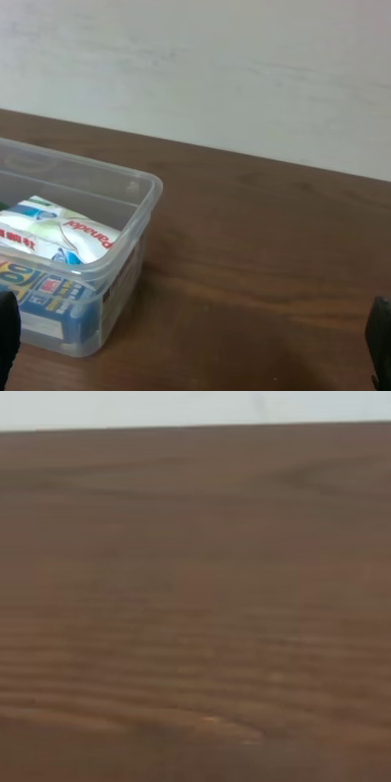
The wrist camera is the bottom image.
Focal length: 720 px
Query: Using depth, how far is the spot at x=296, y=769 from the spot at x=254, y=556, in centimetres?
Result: 16.8 cm.
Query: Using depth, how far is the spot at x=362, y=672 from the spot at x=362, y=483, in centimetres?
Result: 19.8 cm.
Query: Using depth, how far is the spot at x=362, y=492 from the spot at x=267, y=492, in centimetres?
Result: 6.7 cm.
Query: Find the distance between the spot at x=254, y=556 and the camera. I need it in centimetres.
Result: 45.0 cm.
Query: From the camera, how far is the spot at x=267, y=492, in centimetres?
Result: 51.7 cm.
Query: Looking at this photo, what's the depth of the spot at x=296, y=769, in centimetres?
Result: 31.3 cm.
